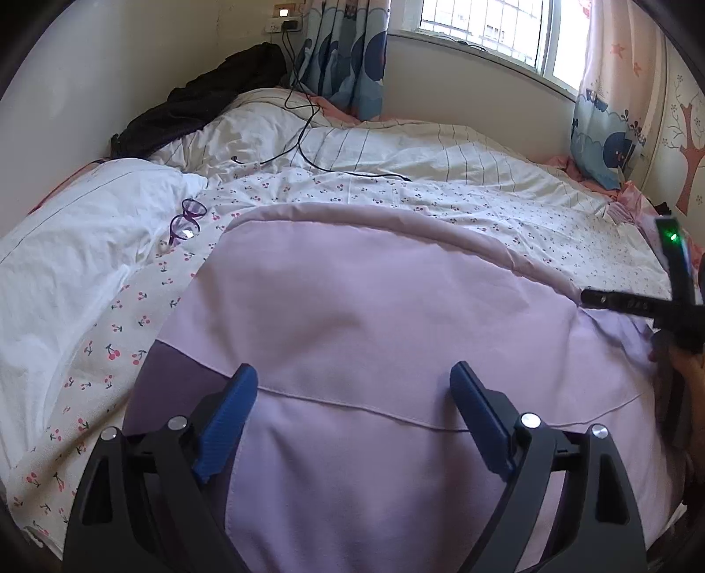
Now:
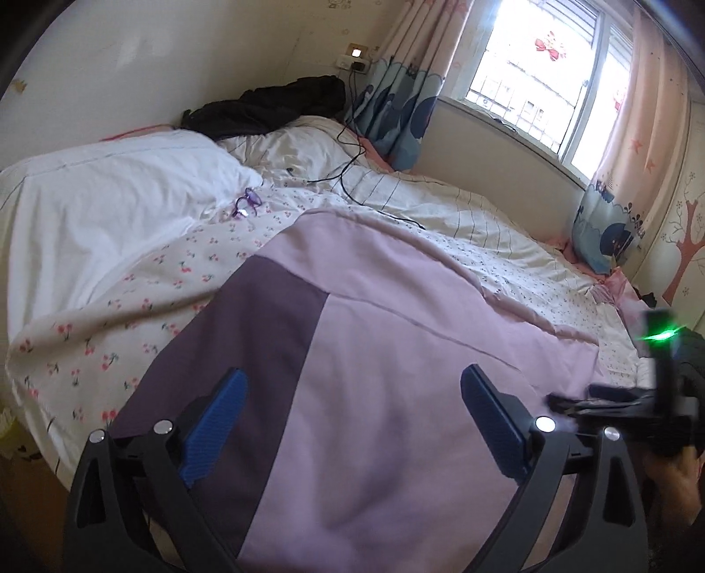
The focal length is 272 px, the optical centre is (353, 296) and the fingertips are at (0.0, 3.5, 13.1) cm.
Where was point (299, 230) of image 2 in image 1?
[213, 267]
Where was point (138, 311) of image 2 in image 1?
[78, 435]
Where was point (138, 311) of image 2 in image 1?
[79, 434]
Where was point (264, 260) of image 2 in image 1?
[166, 348]
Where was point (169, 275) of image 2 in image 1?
[99, 369]
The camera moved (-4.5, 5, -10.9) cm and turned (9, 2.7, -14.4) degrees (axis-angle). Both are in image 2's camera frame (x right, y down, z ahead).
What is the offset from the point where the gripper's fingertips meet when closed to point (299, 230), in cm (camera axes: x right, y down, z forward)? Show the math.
Match in image 1: (213, 267)
Lens distortion: too large to triangulate
Estimated depth ≈ 27.5 cm
Right of the camera ≈ -5.6 cm
Down from the camera ≈ -6.9 cm
From the fingertips = (right, down, depth) − fingertips = (-5.6, -6.9, 27.5) − (0.0, 3.5, 13.1) = (-5.6, -10.4, 14.4) cm
Would closing now pinch that exact spot? no
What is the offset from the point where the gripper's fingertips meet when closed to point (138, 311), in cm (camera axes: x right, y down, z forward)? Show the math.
Match in image 1: (78, 435)
Lens distortion: too large to triangulate
Estimated depth ≈ 19.1 cm
Right of the camera ≈ -19.7 cm
Down from the camera ≈ 1.4 cm
From the fingertips = (right, down, depth) − fingertips = (-19.7, 1.4, 19.1) − (0.0, 3.5, 13.1) = (-19.7, -2.1, 6.0) cm
Would closing now pinch that exact spot? no
